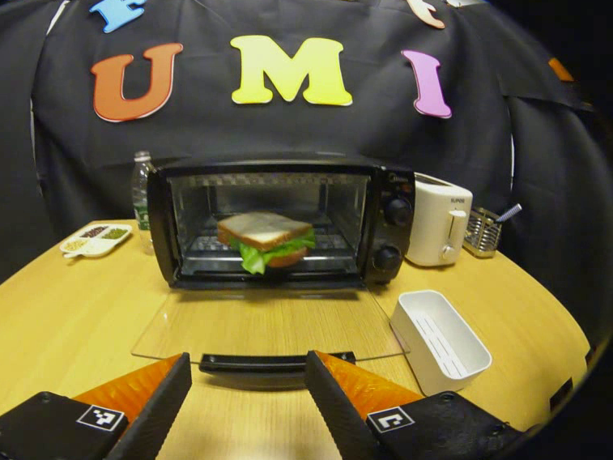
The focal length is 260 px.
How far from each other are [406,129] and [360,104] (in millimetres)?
159

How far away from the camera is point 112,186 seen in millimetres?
580

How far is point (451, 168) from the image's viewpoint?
74.4 centimetres

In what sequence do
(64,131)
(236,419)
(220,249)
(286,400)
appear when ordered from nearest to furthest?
(236,419) < (286,400) < (220,249) < (64,131)

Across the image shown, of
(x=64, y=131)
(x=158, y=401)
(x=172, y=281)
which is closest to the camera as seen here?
(x=158, y=401)

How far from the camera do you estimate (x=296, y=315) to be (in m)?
0.30

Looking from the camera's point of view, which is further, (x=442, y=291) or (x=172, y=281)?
(x=442, y=291)

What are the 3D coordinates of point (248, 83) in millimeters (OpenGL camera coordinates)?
(-132, 455, -583)

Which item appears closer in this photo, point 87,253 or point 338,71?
point 87,253

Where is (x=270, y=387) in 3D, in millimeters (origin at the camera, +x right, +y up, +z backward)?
(-26, -164, -195)

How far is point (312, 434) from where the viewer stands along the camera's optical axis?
0.487ft

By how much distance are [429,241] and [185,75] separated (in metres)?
0.74

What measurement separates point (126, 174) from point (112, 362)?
603mm

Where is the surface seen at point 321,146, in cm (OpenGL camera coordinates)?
(4.6, 25.3, -65.9)

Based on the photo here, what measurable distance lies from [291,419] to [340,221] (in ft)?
1.07

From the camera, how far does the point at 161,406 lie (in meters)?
0.07

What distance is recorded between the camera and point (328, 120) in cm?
64.6

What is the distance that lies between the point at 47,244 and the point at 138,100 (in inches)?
23.75

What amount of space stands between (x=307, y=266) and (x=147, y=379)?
262 mm

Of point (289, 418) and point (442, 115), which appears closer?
point (289, 418)

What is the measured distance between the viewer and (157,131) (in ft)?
1.85

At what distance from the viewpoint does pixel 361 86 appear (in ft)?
2.09

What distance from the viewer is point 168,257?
0.30m
